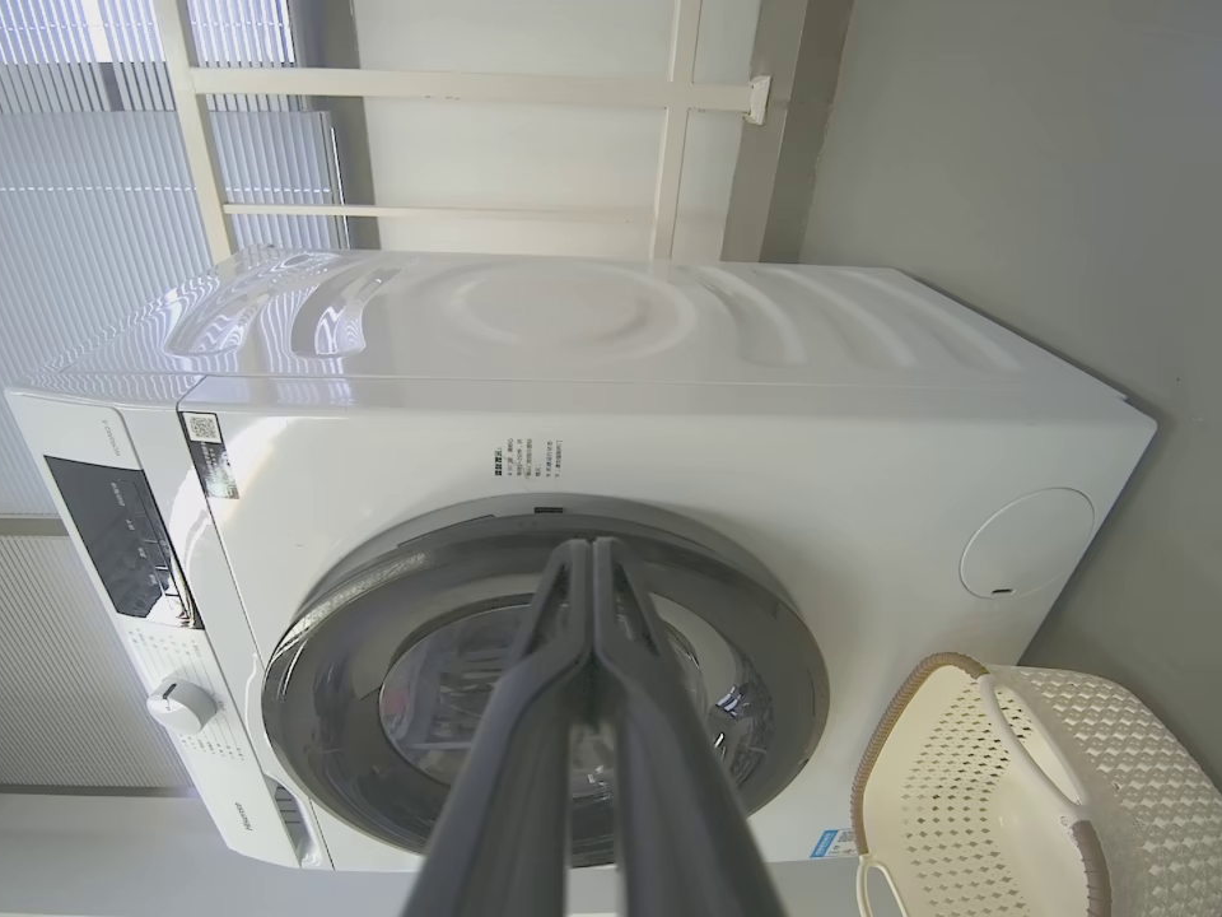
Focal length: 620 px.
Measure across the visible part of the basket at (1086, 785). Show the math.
True size: about 27.4 cm
Edge pixels: (856, 785), (1212, 785)
Size in the image = 1212 - 856 = 356 px
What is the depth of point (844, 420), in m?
0.398
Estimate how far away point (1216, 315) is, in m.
0.390
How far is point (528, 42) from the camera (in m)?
1.008
